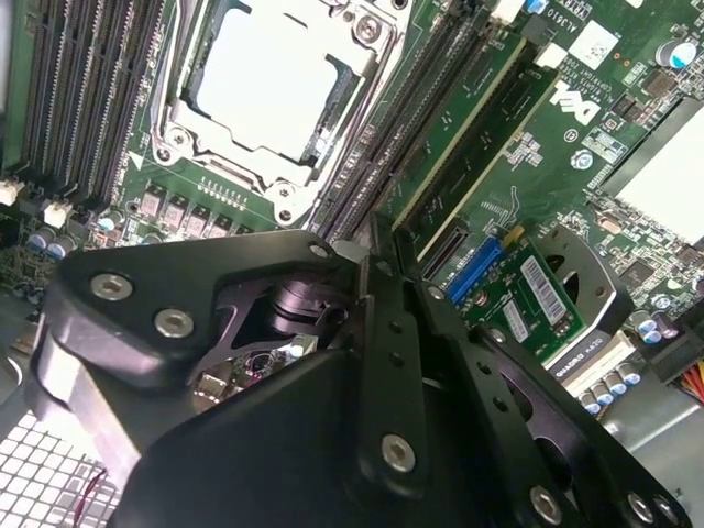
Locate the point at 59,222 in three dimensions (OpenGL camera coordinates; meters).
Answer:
(-0.122, 0.016, -0.181)

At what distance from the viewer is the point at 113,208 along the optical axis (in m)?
0.196

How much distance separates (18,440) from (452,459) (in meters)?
0.385

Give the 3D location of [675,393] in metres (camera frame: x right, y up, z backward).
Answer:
(0.162, -0.066, -0.215)

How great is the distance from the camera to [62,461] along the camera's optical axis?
329 millimetres

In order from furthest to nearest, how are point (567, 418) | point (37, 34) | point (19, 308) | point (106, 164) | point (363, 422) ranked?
1. point (19, 308)
2. point (106, 164)
3. point (37, 34)
4. point (567, 418)
5. point (363, 422)

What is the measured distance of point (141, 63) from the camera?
6.33 inches

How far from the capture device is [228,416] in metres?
0.066

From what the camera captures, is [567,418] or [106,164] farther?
[106,164]

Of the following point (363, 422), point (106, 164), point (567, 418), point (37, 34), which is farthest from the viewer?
point (106, 164)

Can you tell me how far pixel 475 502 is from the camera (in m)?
0.069

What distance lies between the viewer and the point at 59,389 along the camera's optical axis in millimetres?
73

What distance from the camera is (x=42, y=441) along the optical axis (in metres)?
0.333

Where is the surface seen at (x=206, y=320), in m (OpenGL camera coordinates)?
(-0.025, -0.010, -0.076)

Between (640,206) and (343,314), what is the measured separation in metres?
0.131

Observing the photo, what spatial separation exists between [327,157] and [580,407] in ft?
0.402

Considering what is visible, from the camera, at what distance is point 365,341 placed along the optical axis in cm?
8.9

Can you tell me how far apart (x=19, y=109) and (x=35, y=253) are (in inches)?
2.90

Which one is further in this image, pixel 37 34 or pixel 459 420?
pixel 37 34

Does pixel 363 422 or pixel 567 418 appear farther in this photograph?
pixel 567 418

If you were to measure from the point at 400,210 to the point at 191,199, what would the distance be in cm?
9.2

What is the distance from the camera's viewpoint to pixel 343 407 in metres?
0.076

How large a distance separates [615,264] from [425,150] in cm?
10.8
